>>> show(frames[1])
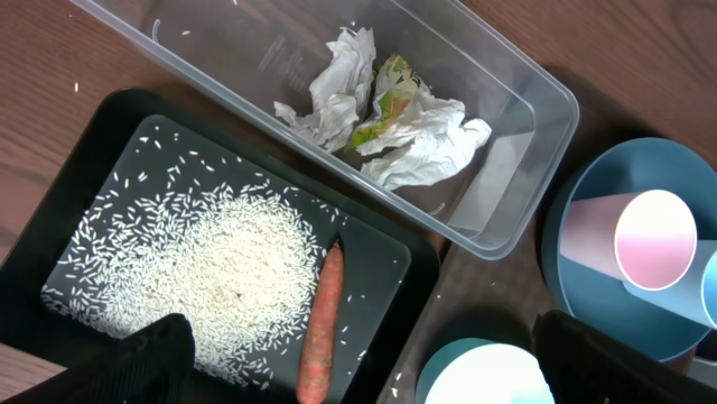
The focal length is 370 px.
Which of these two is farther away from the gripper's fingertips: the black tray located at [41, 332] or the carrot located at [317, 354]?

the black tray

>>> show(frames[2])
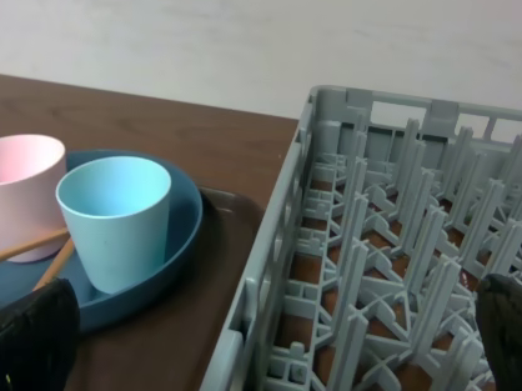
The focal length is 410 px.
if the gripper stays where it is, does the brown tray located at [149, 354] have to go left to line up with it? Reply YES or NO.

NO

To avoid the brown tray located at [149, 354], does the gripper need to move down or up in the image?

up

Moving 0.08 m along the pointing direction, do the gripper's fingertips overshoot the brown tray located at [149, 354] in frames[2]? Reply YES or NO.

NO

